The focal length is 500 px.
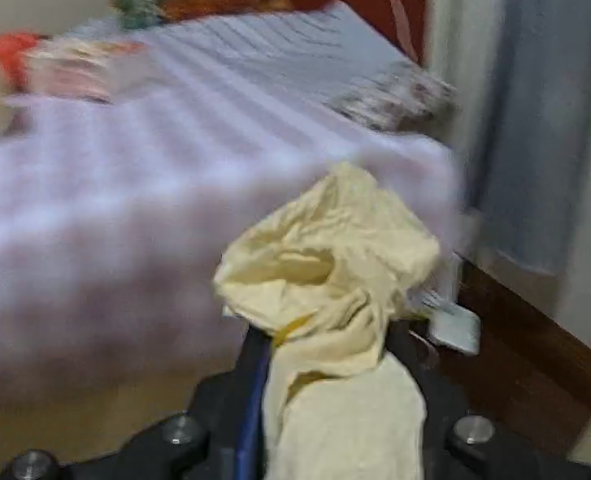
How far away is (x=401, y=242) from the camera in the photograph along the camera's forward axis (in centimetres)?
13.0

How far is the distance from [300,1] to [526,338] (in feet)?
4.270

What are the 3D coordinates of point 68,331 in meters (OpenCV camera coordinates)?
(-0.105, 0.044, 0.211)

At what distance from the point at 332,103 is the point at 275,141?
836 millimetres

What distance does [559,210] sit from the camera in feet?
2.725

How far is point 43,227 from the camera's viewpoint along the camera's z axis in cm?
20.6

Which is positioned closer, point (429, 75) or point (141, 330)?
point (141, 330)

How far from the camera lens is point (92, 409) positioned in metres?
0.254

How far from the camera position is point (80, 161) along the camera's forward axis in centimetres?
26.8

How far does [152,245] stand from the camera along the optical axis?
0.220 meters

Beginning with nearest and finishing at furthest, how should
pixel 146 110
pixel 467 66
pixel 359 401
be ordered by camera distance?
1. pixel 359 401
2. pixel 146 110
3. pixel 467 66

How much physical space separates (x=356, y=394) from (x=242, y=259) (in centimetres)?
4.6

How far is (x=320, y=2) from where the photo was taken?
148.8 cm

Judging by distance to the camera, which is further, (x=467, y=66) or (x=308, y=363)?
(x=467, y=66)

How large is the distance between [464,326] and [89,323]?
1090 mm

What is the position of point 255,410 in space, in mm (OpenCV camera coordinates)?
(-8, 34, 94)

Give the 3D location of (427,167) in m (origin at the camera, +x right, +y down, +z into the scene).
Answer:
(0.076, -0.041, 0.277)

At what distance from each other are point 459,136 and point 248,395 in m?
1.224

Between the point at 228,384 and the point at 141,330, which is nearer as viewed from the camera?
the point at 228,384

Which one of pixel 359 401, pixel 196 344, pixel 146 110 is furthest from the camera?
pixel 146 110

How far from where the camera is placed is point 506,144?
877mm

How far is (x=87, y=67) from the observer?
34.7cm

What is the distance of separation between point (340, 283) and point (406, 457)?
0.154ft
